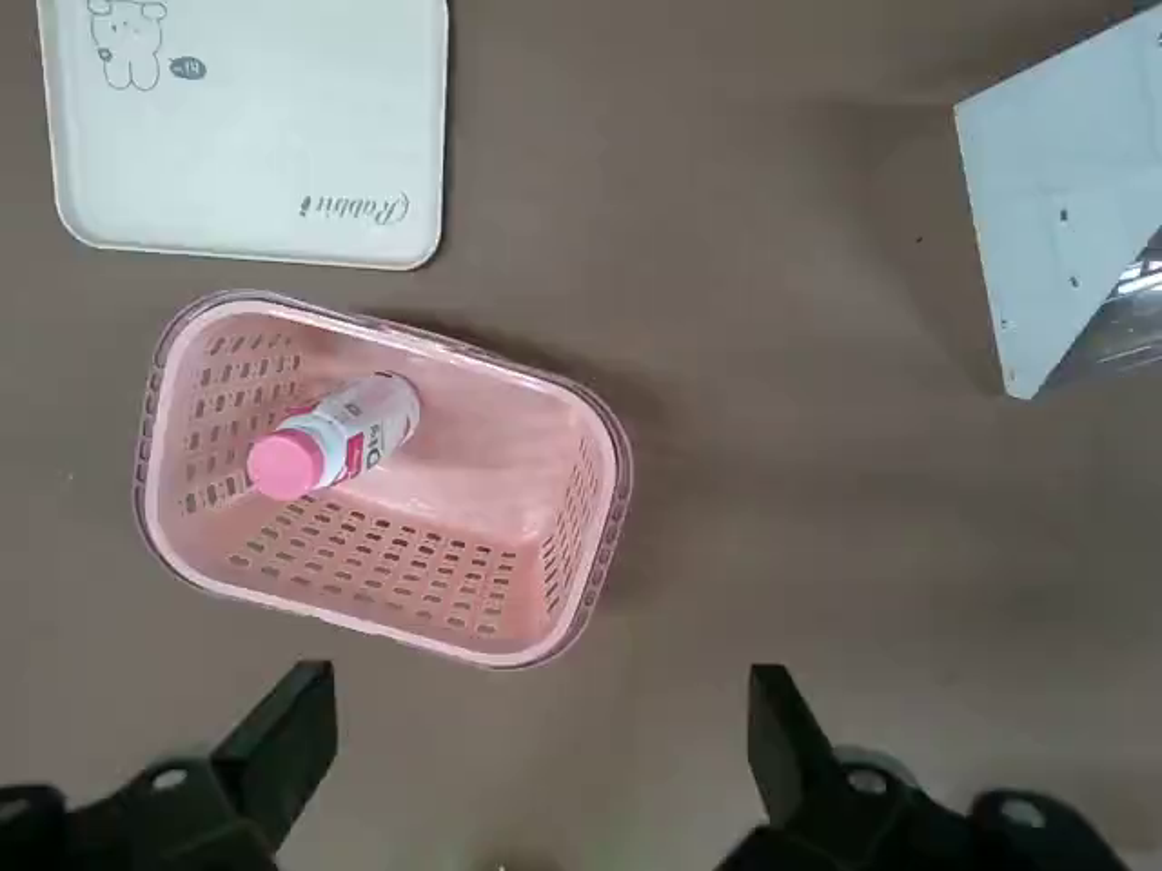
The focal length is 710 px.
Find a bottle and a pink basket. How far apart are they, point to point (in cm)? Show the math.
Bottle: at (336, 436), depth ~ 42.6 cm
Pink basket: at (465, 552), depth ~ 58.6 cm
Offset in the image plane ~ 10.8 cm
Depth offset = 58.6 - 42.6 = 16.0 cm
Distance = sqrt(offset in the image plane**2 + depth offset**2) = sqrt(10.8**2 + 16.0**2) = 19.3 cm
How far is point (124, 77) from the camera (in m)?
0.54
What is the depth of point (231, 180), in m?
0.56
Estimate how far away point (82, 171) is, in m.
0.56
